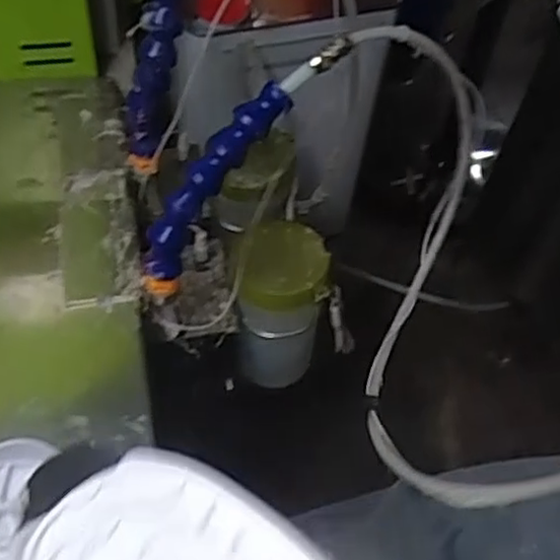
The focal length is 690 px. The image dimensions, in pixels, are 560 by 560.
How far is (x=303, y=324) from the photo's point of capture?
515 mm

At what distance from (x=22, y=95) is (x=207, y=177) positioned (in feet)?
0.861

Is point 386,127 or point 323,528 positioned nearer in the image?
point 323,528

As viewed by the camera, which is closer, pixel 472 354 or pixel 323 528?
pixel 323 528

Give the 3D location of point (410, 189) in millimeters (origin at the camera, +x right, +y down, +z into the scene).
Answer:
(270, -189, 1433)

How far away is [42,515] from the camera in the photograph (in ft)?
0.748

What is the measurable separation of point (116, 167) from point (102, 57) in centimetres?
16.8

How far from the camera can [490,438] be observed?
1198 millimetres

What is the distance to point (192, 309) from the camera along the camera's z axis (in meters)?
0.496

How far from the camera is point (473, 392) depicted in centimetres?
122.1

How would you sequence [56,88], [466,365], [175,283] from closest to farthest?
[175,283] < [56,88] < [466,365]

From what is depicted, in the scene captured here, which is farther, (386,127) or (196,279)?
(386,127)

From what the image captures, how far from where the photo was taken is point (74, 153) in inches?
19.69

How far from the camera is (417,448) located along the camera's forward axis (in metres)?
1.191

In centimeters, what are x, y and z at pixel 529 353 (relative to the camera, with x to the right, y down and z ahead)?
(44.0, 12.9, 124.2)

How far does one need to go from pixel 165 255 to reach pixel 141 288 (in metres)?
0.036

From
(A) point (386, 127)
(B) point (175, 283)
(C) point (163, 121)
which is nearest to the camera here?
(B) point (175, 283)

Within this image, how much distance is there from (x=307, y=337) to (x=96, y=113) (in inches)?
9.53

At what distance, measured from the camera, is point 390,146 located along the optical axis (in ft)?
4.672

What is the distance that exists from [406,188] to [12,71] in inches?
39.45

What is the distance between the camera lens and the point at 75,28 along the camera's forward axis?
521 mm

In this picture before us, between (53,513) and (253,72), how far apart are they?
526mm

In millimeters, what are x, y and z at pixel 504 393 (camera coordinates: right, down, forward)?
(389, 195, 1221)
